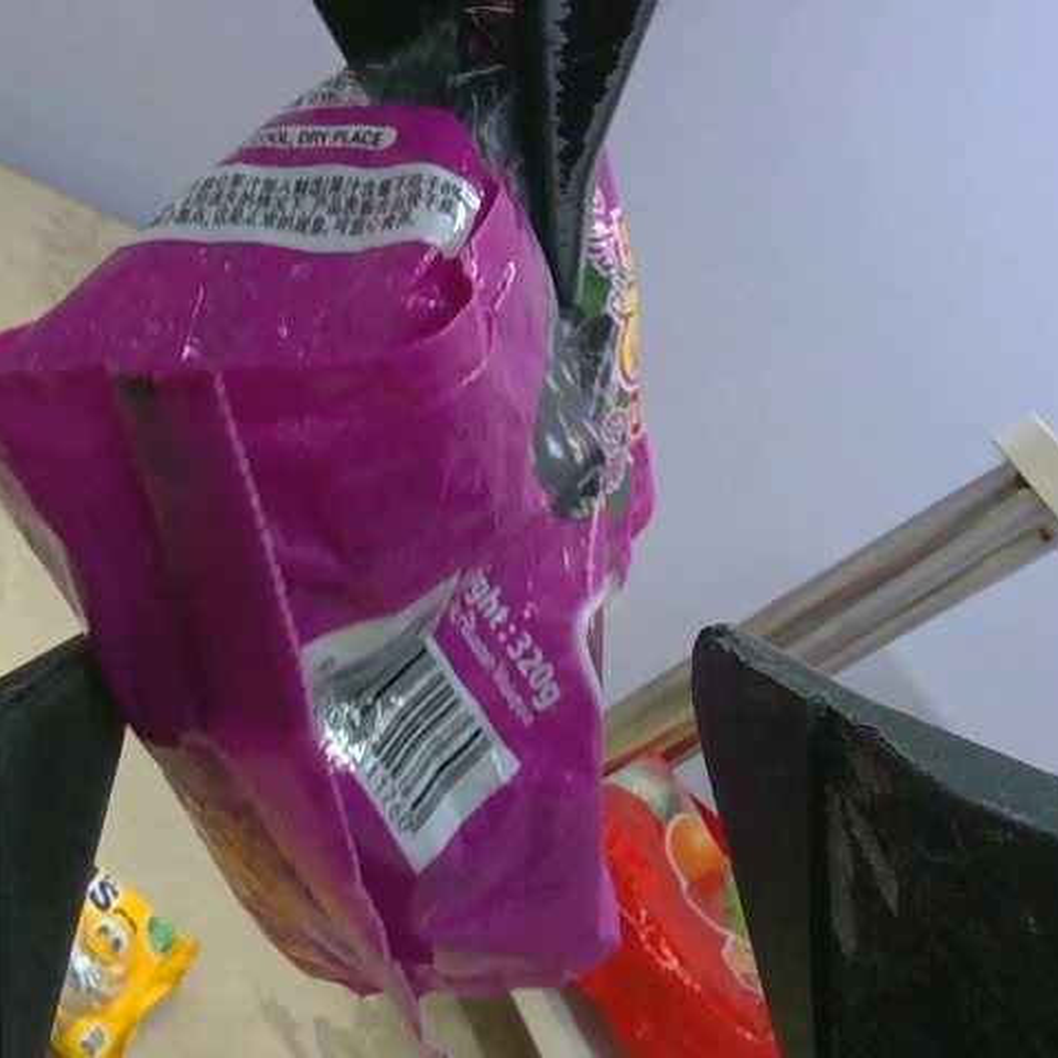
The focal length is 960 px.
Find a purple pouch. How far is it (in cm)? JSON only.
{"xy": [307, 441], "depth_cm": 10.1}
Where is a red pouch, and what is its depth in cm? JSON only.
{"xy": [677, 992], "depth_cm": 38.2}
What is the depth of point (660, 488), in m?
0.713
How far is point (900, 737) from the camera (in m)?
0.096
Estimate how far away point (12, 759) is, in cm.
10.7
